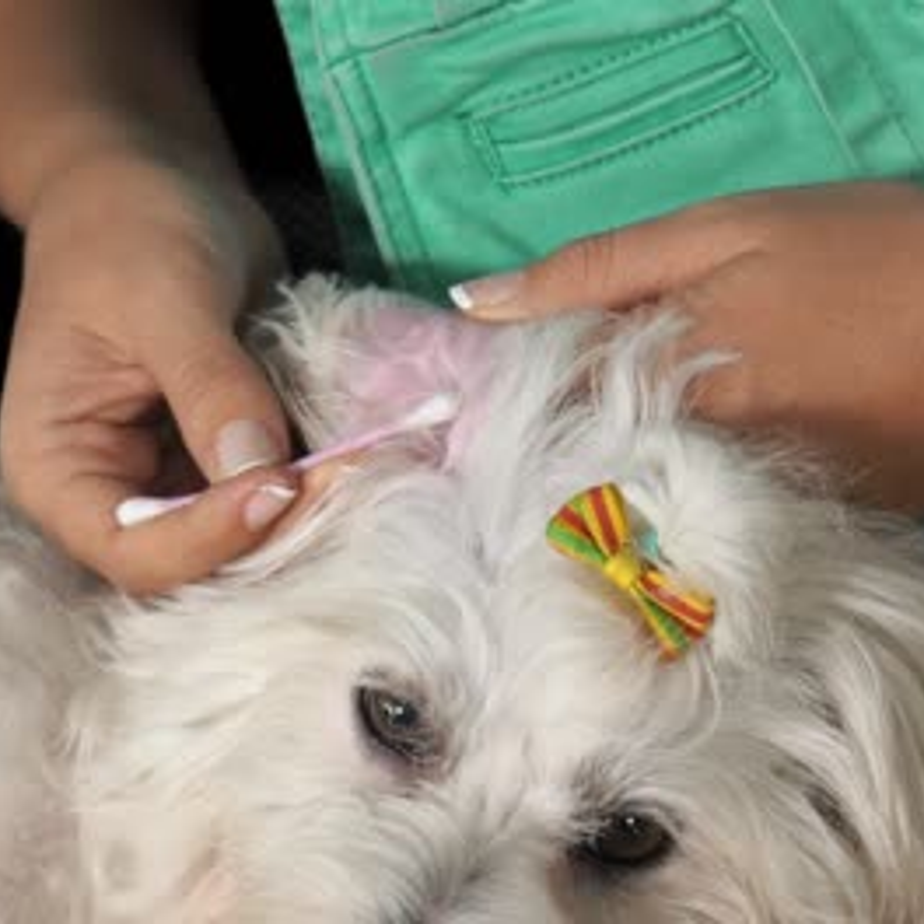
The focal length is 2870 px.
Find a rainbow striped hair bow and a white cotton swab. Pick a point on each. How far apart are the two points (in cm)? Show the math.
Rainbow striped hair bow: pixel (628, 568), depth ≈ 55.6 cm
White cotton swab: pixel (313, 460), depth ≈ 60.4 cm
Offset across the image ≈ 6.6 cm
Depth offset = 60.4 - 55.6 = 4.8 cm
Distance = sqrt(offset across the image^2 + depth offset^2) = sqrt(6.6^2 + 4.8^2) = 8.2 cm
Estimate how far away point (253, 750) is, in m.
0.597
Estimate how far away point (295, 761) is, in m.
0.593
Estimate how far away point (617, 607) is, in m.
0.566
